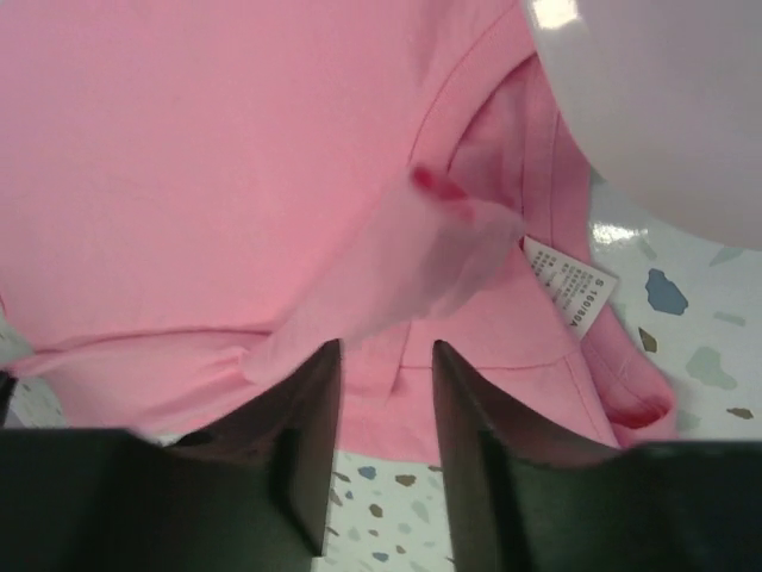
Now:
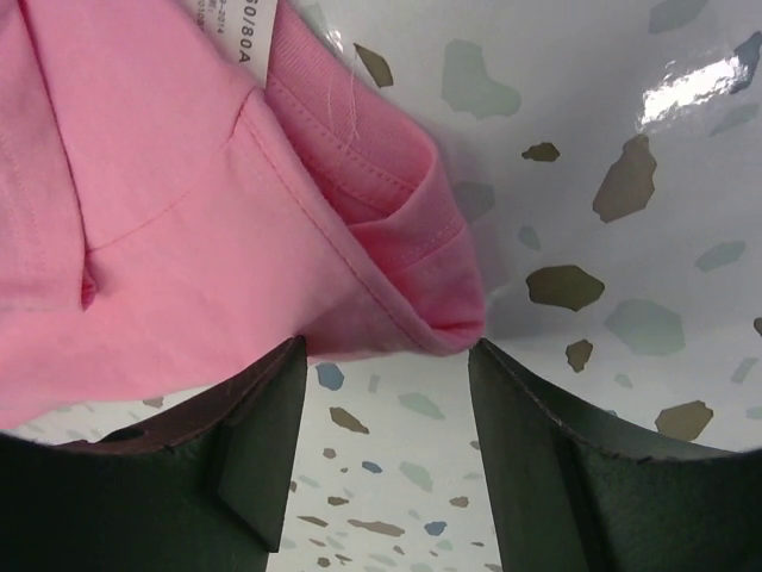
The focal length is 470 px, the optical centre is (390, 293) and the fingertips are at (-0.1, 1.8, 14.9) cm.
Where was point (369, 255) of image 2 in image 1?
[614, 435]
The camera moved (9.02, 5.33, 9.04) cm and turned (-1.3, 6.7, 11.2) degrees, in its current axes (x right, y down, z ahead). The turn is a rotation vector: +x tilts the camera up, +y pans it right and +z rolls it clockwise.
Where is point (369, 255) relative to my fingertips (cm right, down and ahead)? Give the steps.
Same point in image 1: (614, 435)
Lens distortion: small
Without the rotation = (614, 435) rotated by (1.3, -6.7, -11.2) degrees = (570, 378)
Disparity in x = 570 - 369 = 201 px
Pixels from centre = 570 - 390 = 180 px
Depth = (focal length * move right - pixels from centre * move ahead) / disparity = (470 * 9.02 - 180 * 9.04) / 201 = (4239.4 - 1627.2) / 201 = 2612.2 / 201 = 13.0 cm
Right of the camera = (x - centre x) * depth / focal length = (369 - 390) * 13.0 / 470 = -0.6 cm
Down from the camera = (y - centre y) * depth / focal length = (255 - 293) * 13.0 / 470 = -1.1 cm
From the fingertips = (right, down, depth) - fingertips = (-0.6, -1.1, 13.0) - (-0.1, 1.8, 14.9) = (-0.5, -2.9, -1.9) cm
Between the fingers? no
